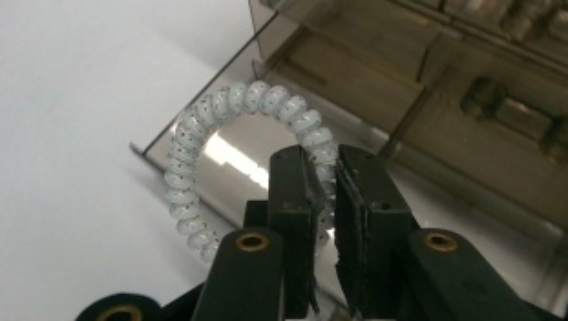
From the viewpoint of this photo, the surface at (521, 150) is 170 millimetres away.
The estimated depth of the small smoked-plastic drawer cabinet @ (484, 48) from the camera is 116 millimetres.
The surface at (103, 272) and the surface at (472, 55) differ in depth, and the closer of them is the surface at (472, 55).
From the camera's viewpoint, the farther of the surface at (523, 59) and the surface at (386, 41) is the surface at (386, 41).
The real-world distance between the surface at (267, 146) and the small smoked-plastic drawer cabinet @ (484, 48) is approximately 97 millimetres.
Looking through the camera, the surface at (52, 44) is about 230 millimetres away.
